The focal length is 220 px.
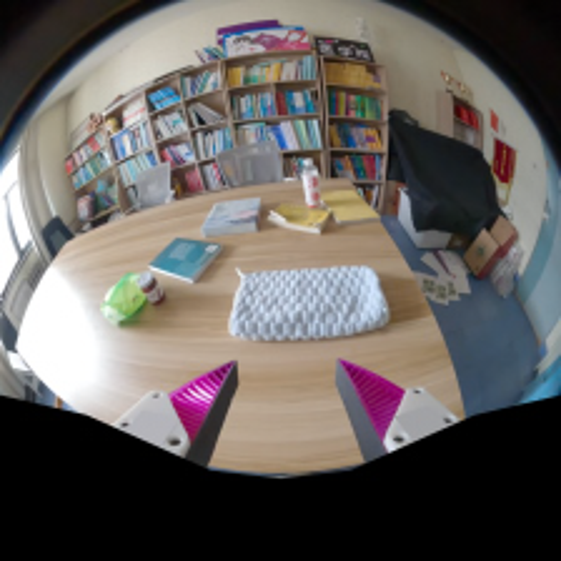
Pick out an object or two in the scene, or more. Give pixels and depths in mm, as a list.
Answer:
- pink bottle [311,184]: 756 mm
- teal book [184,259]: 692 mm
- round wooden table [151,351]: 467 mm
- black cloth [439,181]: 1365 mm
- grey-and-white patterned towel [309,304]: 481 mm

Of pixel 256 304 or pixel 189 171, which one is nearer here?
pixel 256 304

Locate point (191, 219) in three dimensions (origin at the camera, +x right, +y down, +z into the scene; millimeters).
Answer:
(-421, -287, 948)

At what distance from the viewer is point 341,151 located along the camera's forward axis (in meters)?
1.803

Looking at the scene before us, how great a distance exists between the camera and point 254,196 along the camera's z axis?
102.6 centimetres

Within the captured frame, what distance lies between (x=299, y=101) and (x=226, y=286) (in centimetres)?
185.7

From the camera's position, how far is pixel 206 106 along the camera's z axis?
57.16 inches

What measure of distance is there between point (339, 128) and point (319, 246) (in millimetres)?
1649

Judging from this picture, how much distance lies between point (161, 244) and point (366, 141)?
1.958m

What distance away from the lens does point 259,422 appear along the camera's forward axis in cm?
34.3

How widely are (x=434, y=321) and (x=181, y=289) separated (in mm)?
710

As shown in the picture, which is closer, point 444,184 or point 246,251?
point 246,251

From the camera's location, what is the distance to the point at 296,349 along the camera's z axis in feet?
1.473

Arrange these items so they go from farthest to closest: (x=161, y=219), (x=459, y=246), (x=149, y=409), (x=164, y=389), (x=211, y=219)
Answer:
(x=459, y=246)
(x=161, y=219)
(x=211, y=219)
(x=164, y=389)
(x=149, y=409)

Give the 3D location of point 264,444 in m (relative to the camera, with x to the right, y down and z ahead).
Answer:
(-0.030, 0.295, 0.309)

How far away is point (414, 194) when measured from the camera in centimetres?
147.7

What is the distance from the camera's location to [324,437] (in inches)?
12.16

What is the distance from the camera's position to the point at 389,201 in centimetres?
204.1
